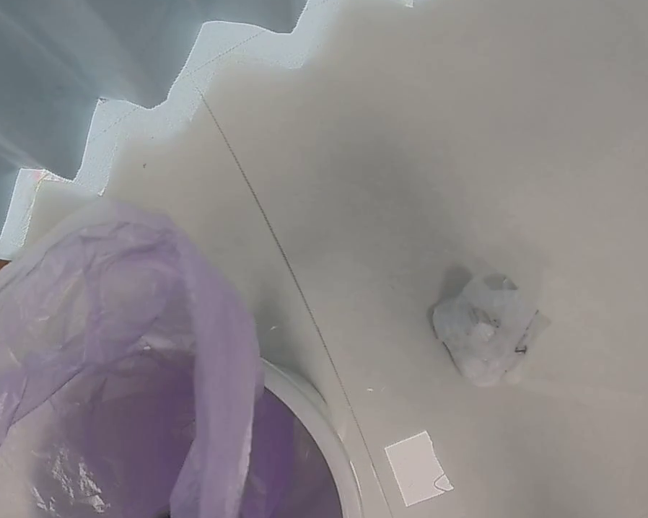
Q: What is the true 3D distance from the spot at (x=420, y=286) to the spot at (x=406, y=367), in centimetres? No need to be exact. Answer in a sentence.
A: As the crow flies, the spot at (x=420, y=286) to the spot at (x=406, y=367) is 9 cm.
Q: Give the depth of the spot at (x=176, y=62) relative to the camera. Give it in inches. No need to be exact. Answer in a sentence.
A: Looking through the camera, the spot at (x=176, y=62) is about 18 in away.
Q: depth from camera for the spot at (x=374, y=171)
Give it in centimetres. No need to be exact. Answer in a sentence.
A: The range from the camera to the spot at (x=374, y=171) is 46 cm.
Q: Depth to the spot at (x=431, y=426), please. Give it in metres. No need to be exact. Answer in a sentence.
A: The distance from the camera to the spot at (x=431, y=426) is 0.39 m.
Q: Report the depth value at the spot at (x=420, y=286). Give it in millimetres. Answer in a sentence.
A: From the lens, the spot at (x=420, y=286) is about 425 mm away.
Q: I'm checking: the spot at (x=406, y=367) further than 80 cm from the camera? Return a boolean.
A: false
